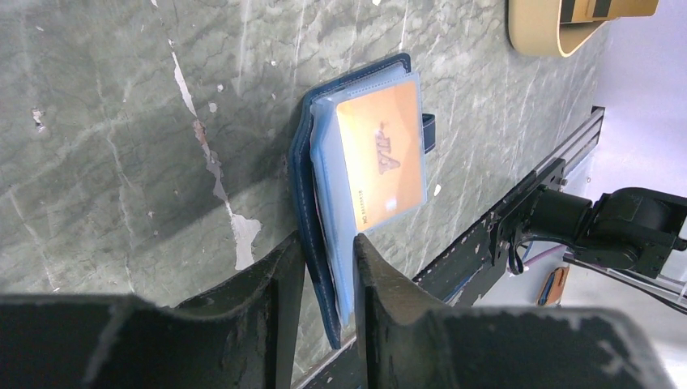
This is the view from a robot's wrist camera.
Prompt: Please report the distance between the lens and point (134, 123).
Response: approx. 13.2 cm

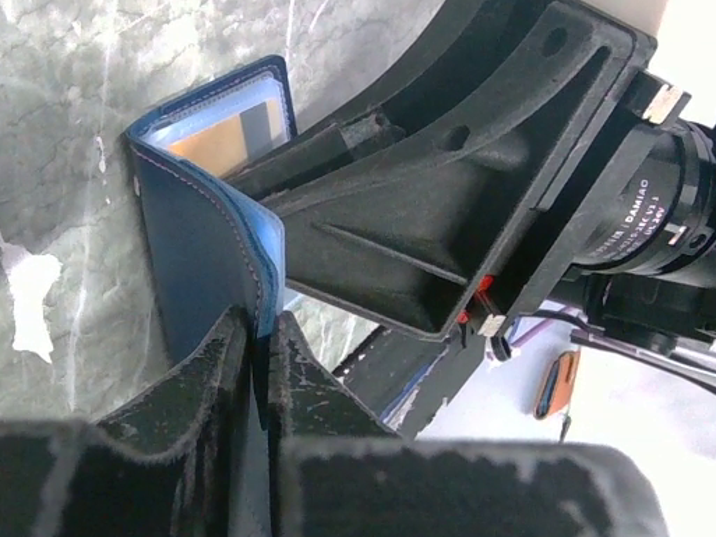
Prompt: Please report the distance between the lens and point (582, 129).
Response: approx. 16.1 cm

